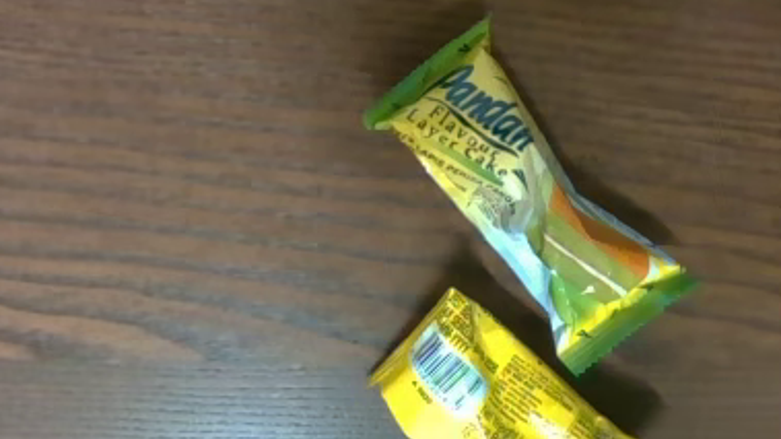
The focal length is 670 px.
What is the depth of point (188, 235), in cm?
24.1
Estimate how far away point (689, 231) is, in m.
0.262
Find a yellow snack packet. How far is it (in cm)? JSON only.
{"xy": [487, 409], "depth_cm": 22.8}
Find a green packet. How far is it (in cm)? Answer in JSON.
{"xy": [602, 281], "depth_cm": 22.7}
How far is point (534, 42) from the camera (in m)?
0.248
